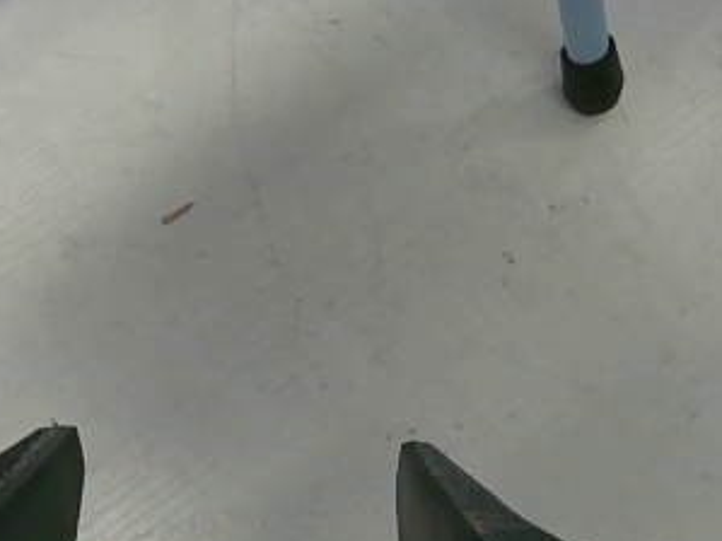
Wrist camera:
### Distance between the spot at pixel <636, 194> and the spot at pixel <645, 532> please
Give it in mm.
113

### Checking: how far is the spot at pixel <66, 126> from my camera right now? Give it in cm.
33.0

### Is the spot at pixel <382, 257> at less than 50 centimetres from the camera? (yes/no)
Yes

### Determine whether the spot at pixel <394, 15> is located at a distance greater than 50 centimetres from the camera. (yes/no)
No

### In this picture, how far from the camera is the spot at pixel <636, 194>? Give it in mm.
337

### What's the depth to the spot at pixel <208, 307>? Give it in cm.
31.5

